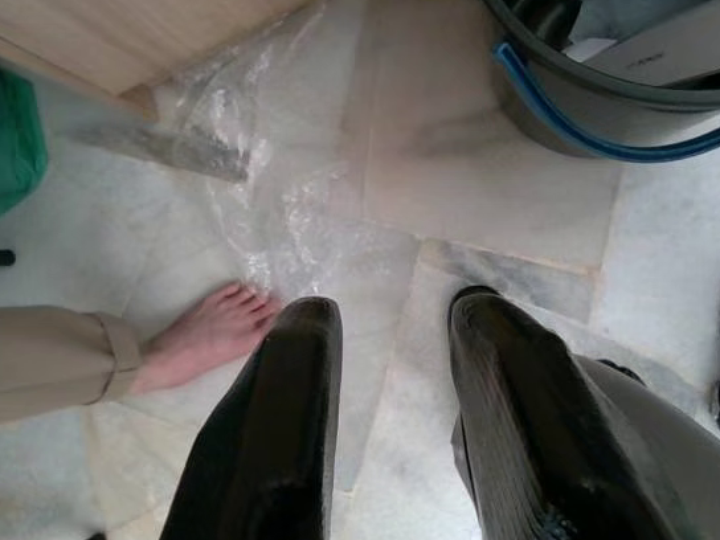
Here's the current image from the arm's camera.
Operator: Between the spot at pixel 444,274 and the spot at pixel 139,176, which is nearer the lens?
1: the spot at pixel 139,176
2: the spot at pixel 444,274
Robot: 2
Operator: From this vantage point, how far off is the spot at pixel 518,41?
1: 0.33 m
2: 0.17 m
3: 0.09 m
4: 0.04 m
Robot: 1
Operator: From the camera, how far is the spot at pixel 209,207?
1: 0.70 m
2: 0.44 m
Robot: 1
Operator: From where this photo was taken, how far away is the spot at pixel 590,21?
1: 0.99 m
2: 0.57 m
Robot: 2
Operator: How far is the spot at pixel 571,356 from me, looking through this camera?
1: 0.07 m
2: 0.04 m
Robot: 1
Operator: What depth would a depth sensor at the camera report for the spot at pixel 221,158?
1: 2.88 m
2: 1.41 m
3: 0.34 m
4: 0.69 m
Robot: 4
Operator: Any idea how far the spot at pixel 590,21 is from the spot at pixel 444,274?
1: 0.56 m
2: 0.31 m
3: 0.17 m
Robot: 2
